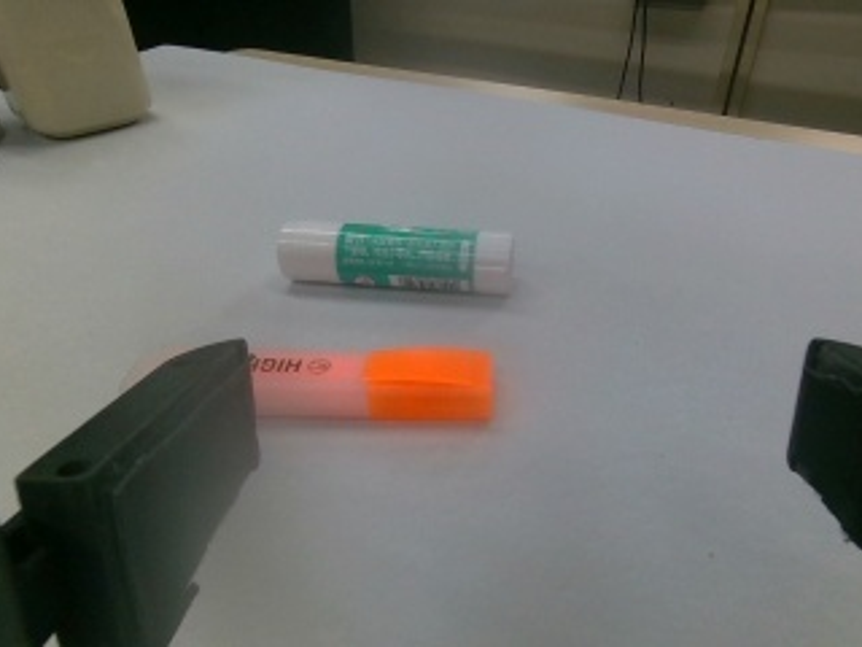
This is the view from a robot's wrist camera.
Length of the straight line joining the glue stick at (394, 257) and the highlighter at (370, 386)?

6.9 centimetres

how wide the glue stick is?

2.4 centimetres

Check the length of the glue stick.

9.6 centimetres

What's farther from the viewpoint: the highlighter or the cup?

The cup

